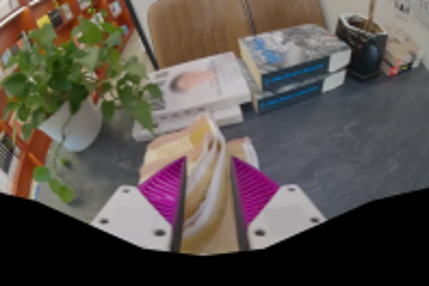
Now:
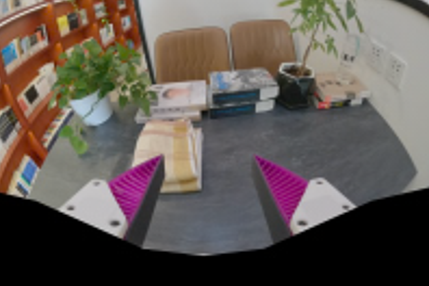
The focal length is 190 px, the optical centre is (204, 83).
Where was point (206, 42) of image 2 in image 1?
[215, 2]
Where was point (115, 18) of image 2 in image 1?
[103, 5]
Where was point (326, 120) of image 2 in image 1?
[400, 91]
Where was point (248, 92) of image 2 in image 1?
[313, 62]
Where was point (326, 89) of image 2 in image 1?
[391, 50]
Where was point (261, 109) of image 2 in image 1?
[329, 87]
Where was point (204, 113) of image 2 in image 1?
[245, 109]
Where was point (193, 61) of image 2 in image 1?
[202, 30]
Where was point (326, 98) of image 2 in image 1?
[396, 61]
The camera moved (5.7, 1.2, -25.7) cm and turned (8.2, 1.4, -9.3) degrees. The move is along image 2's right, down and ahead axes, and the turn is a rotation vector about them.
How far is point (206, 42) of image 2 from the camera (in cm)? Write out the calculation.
Match in image 1: (215, 2)
Lens distortion: too large to triangulate
Depth by eye ≈ 102.6 cm
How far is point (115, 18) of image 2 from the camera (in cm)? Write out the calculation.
Match in image 1: (103, 5)
Lens distortion: too large to triangulate
Depth by eye ≈ 293.5 cm
